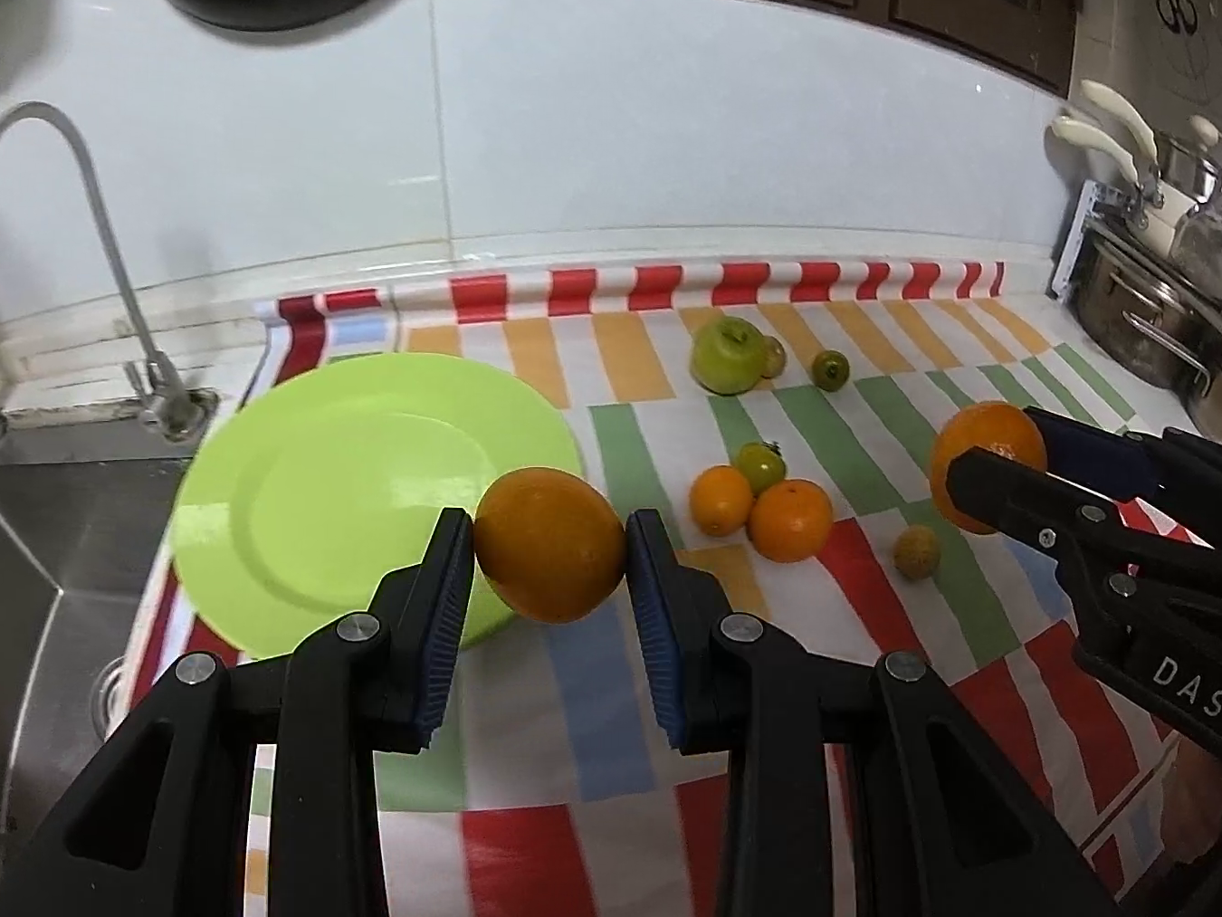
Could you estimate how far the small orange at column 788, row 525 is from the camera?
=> About 23.3 centimetres.
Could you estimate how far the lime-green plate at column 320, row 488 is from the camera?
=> About 28.3 centimetres.
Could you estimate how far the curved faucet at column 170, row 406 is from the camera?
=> About 33.4 centimetres.
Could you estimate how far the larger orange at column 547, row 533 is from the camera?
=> About 11.3 centimetres.
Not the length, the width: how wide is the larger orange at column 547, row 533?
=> About 3.6 centimetres.
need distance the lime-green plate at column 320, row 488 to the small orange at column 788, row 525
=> About 24.0 centimetres.
